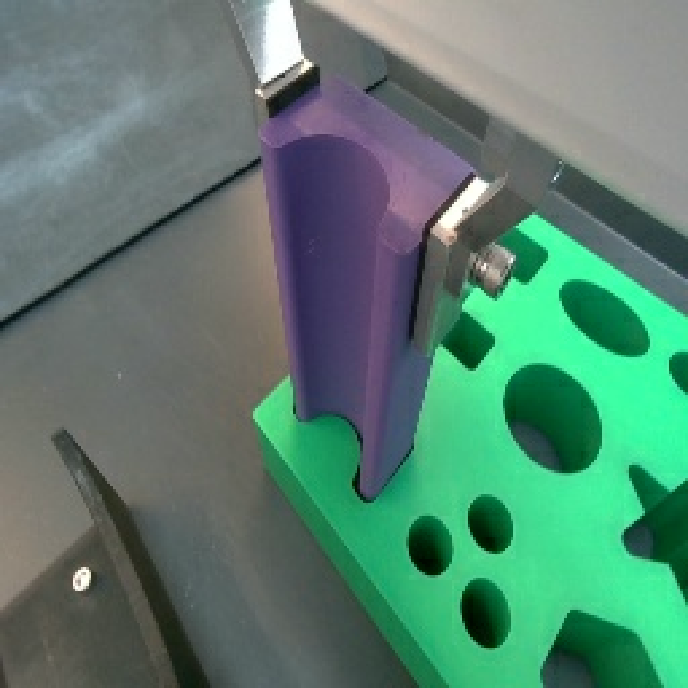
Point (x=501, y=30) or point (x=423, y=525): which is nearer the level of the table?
Point (x=423, y=525).

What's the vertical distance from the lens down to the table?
245 mm.

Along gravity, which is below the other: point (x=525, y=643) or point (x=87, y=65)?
Point (x=525, y=643).

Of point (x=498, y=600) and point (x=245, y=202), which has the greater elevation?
Point (x=498, y=600).

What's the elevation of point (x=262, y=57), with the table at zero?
188 mm.

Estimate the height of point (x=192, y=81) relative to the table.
55 mm.

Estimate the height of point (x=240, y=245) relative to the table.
0 mm.

